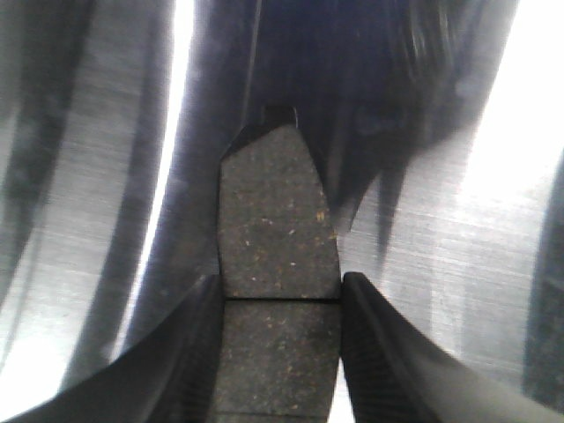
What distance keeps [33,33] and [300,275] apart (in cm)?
12.4

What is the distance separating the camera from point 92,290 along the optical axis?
0.158 metres

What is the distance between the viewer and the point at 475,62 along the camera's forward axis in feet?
0.490

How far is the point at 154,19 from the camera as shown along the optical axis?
5.93 inches

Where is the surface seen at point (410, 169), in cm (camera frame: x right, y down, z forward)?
(4.5, -1.0, 15.3)

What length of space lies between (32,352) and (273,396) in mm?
99

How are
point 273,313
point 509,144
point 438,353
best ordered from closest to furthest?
point 438,353, point 273,313, point 509,144

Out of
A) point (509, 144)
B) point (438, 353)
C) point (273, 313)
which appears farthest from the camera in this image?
point (509, 144)

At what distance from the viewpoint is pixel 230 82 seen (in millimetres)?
152

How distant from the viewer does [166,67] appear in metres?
0.152

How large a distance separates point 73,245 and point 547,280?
16.7 cm

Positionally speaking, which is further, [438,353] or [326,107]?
[326,107]

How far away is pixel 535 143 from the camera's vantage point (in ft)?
0.495

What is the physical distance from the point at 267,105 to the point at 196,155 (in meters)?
0.033

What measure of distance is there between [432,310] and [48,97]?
15.4 centimetres

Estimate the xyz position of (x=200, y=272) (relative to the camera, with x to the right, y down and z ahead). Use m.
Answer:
(-0.029, 0.027, 0.157)

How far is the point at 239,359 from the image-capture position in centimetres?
11.7

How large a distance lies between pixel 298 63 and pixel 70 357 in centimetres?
13.3

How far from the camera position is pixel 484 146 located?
5.97 inches

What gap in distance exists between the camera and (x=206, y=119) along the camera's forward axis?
0.501ft

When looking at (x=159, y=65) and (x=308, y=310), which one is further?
(x=159, y=65)

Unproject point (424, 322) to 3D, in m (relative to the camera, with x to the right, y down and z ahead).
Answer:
(0.051, 0.044, 0.157)
